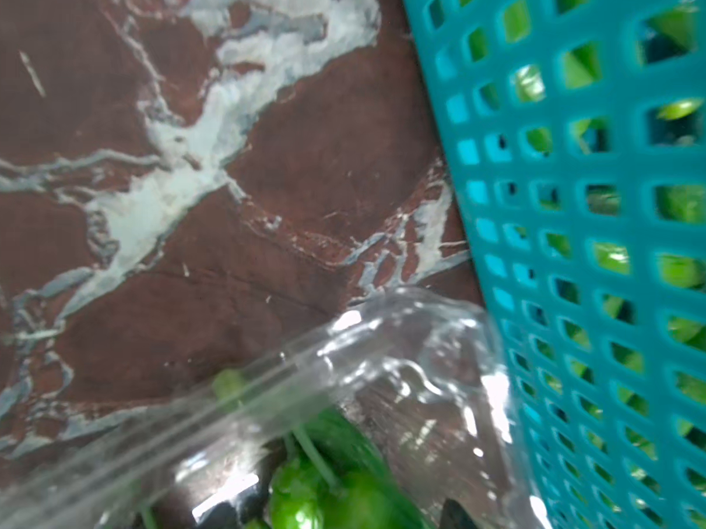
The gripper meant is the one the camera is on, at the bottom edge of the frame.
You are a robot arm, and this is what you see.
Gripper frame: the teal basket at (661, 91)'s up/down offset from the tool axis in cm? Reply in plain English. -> To bring the jaws onto the teal basket at (661, 91) vertically in the wrist view, the gripper should travel 8.7 centimetres up.
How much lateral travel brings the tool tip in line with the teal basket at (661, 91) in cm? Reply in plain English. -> To line the gripper up with the teal basket at (661, 91), it needs to move 4.6 centimetres to the right.
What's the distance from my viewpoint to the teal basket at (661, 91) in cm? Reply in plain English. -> From where the picture was taken, the teal basket at (661, 91) is about 5.6 centimetres away.
